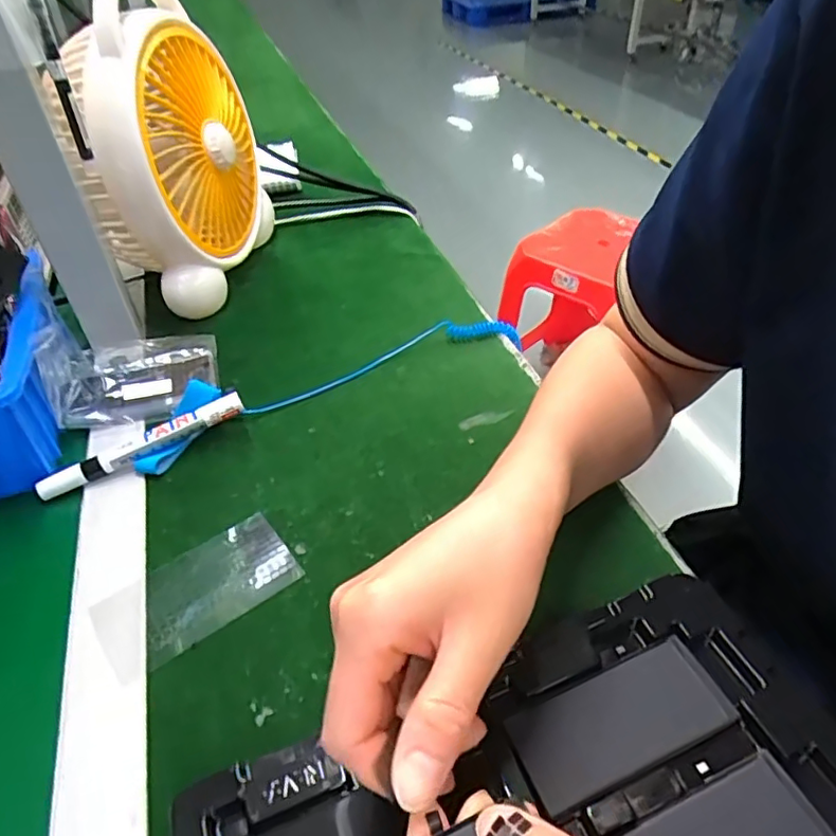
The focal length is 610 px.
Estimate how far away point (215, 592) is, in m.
0.351
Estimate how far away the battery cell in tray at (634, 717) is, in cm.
28.0
